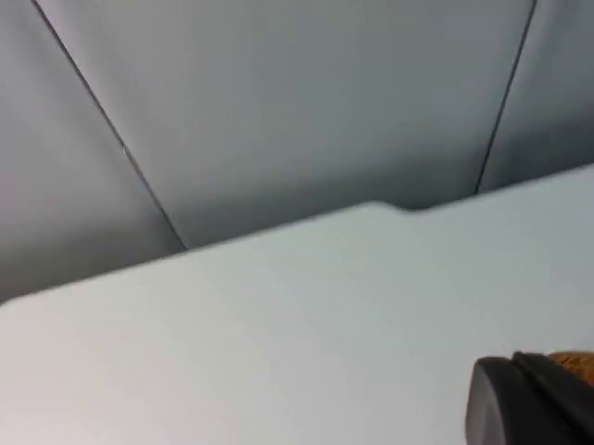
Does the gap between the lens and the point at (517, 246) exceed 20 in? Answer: yes
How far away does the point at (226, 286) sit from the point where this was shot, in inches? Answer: 25.9
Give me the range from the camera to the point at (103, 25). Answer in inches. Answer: 19.3
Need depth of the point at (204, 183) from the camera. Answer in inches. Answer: 27.1
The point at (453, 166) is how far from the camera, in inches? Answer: 29.5
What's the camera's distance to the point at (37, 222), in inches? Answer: 27.2
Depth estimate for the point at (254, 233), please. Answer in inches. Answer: 31.2
